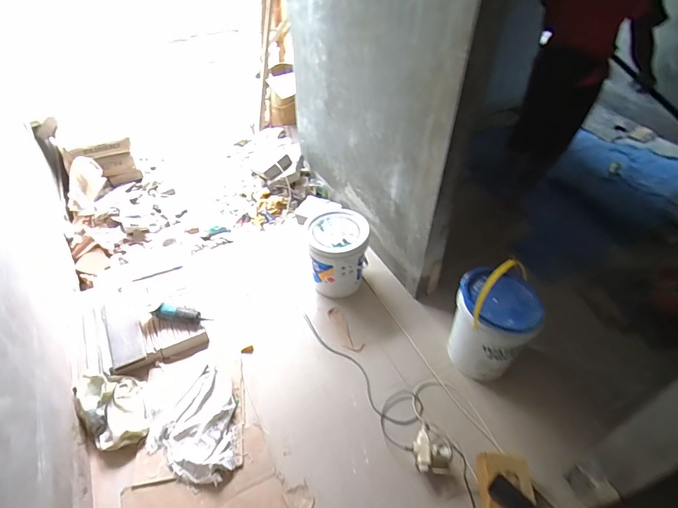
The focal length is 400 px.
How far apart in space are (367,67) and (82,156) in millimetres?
1582

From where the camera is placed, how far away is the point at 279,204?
7.815ft

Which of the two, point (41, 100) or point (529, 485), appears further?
point (41, 100)

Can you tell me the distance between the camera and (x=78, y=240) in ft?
6.736

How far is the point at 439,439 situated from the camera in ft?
4.834

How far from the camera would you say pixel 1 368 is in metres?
1.078

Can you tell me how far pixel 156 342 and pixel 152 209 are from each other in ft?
2.999

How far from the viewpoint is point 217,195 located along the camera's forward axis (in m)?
2.422

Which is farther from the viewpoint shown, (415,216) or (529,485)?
(415,216)

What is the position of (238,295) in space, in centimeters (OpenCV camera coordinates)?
(-49.5, 20.6, 194.9)

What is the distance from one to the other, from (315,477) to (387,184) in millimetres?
1180

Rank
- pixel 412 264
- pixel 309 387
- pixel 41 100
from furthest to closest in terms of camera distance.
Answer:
1. pixel 41 100
2. pixel 412 264
3. pixel 309 387

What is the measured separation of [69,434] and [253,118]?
204.9 cm

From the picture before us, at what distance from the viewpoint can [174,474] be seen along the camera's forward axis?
1.350 meters

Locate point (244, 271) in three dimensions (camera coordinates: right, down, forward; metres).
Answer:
(-0.491, 0.091, 2.056)

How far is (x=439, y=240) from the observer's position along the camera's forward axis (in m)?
1.653

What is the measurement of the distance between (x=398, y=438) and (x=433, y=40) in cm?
134.4

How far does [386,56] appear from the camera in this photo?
4.649 feet

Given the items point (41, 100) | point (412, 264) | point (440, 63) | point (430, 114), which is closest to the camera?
point (440, 63)

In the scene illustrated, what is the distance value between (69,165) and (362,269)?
165.9 cm

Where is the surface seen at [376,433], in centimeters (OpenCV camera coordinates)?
(13.9, 67.3, 148.5)

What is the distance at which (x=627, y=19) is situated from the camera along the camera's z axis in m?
1.249

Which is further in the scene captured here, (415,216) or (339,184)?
(339,184)
